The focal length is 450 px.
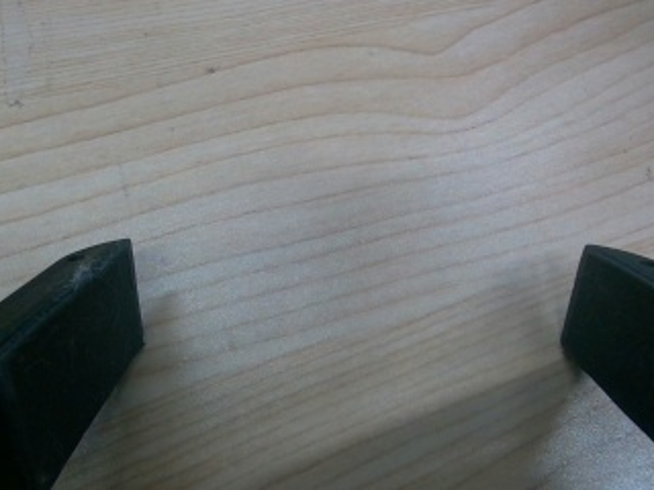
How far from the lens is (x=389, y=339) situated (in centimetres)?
9.8

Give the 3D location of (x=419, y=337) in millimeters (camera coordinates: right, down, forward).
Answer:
(20, 20, 98)

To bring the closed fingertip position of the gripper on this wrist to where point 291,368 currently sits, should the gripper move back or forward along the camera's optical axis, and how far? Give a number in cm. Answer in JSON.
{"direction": "back", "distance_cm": 1.9}

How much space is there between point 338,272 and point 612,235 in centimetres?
6.9

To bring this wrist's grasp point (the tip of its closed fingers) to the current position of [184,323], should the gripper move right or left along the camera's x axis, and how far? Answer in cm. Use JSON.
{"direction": "left", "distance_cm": 3.7}

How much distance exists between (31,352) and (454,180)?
9.8cm

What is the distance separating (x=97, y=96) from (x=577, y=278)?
0.419ft

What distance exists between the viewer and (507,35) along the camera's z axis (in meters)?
0.140

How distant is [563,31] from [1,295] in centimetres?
17.3

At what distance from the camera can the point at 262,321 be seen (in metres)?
0.098

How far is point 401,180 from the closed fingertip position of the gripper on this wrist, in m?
0.028

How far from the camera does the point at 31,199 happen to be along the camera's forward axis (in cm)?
10.9

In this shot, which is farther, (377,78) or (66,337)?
(377,78)

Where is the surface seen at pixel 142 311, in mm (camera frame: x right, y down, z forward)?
(-41, 15, 98)

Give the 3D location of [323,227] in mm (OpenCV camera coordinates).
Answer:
(-1, -4, 109)

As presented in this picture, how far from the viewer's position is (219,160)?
0.116m

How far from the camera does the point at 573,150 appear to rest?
0.122m

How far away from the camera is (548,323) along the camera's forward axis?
10.1 cm

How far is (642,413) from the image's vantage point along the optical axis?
69mm

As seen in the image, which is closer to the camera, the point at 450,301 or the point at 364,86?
the point at 450,301

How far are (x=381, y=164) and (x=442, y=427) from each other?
0.213 feet

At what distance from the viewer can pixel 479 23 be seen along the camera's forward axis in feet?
0.464

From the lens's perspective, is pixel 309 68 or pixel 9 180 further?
pixel 309 68

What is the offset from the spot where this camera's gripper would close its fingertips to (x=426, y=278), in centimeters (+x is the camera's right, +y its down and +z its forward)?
(1.8, 0.0, -0.9)

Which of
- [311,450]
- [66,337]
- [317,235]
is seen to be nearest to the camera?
[66,337]

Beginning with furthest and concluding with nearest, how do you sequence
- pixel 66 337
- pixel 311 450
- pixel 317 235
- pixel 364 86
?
1. pixel 364 86
2. pixel 317 235
3. pixel 311 450
4. pixel 66 337
